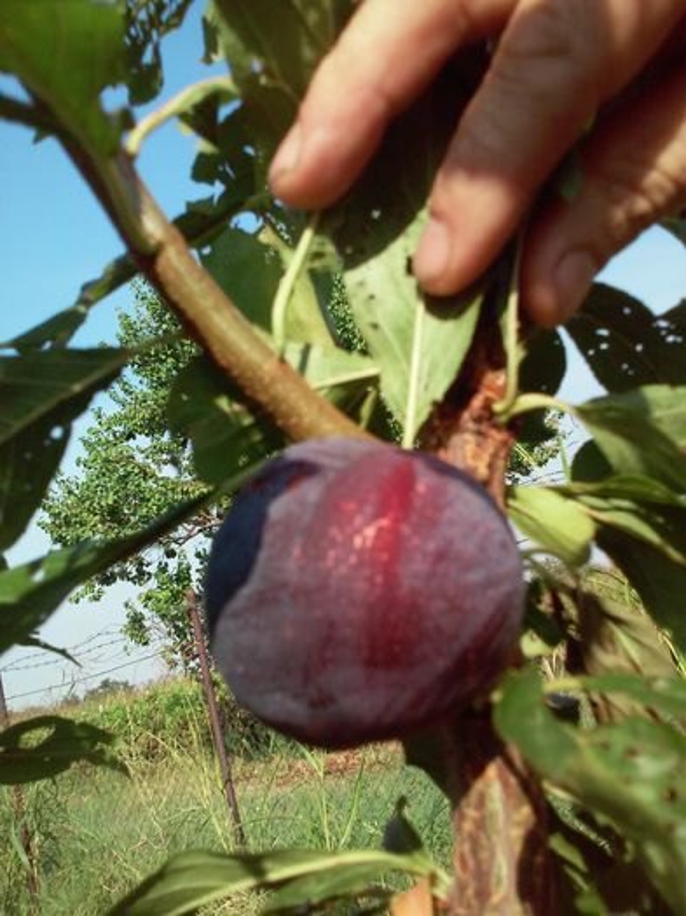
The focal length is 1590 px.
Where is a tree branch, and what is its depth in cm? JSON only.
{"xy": [475, 742], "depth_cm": 27.3}
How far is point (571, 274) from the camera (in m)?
0.308
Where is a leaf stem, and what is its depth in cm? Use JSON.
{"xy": [512, 335], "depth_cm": 28.8}
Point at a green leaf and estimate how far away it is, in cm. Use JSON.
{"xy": [390, 250], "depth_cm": 30.9}
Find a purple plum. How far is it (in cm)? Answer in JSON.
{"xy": [360, 592], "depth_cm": 24.9}
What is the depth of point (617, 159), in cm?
33.2
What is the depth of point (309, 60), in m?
0.302
